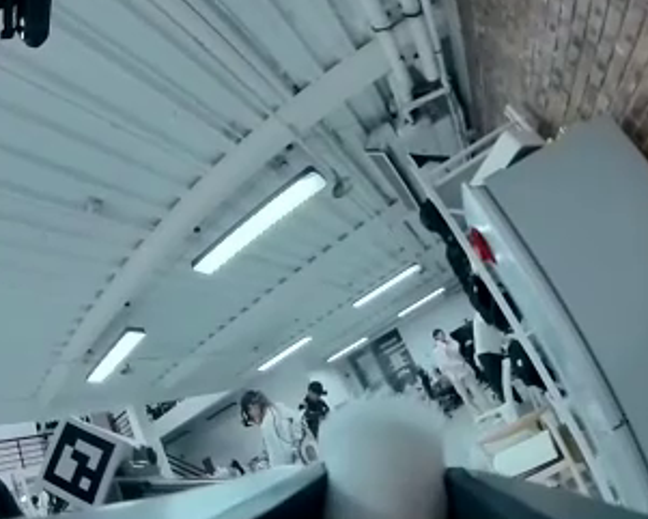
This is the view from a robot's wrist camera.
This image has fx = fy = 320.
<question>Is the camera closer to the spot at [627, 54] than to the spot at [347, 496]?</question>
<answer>No</answer>
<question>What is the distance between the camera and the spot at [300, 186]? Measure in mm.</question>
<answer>2208 mm</answer>
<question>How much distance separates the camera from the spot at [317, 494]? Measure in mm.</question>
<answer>79 mm</answer>
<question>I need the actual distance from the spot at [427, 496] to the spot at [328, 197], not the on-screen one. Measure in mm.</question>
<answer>3086 mm</answer>
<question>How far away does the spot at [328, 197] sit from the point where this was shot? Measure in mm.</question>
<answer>3089 mm</answer>
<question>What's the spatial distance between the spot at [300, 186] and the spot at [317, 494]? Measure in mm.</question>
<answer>2207 mm</answer>
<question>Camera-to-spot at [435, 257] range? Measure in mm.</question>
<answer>3867 mm</answer>
